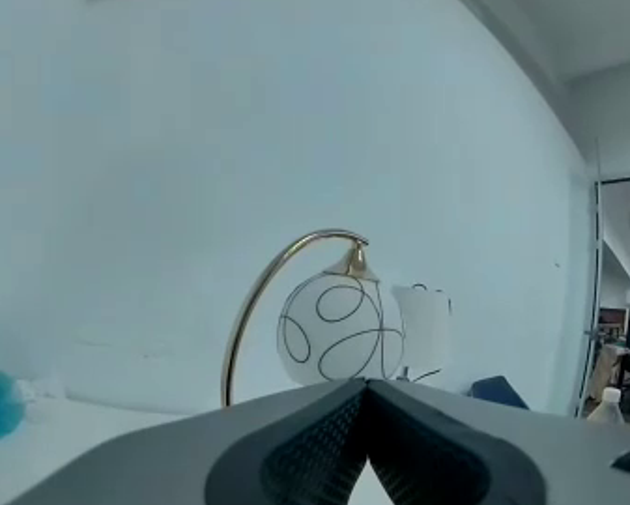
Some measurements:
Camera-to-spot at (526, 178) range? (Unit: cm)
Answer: around 114.7 centimeters
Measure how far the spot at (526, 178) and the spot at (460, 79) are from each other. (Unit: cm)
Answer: around 63.5 centimeters
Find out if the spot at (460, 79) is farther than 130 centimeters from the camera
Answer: no
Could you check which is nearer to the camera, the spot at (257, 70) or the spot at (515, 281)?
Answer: the spot at (257, 70)
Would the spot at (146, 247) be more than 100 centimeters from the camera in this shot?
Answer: no
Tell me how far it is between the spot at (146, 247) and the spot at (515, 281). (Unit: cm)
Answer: around 135.4 centimeters
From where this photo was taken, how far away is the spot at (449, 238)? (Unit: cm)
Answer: around 87.8 centimeters
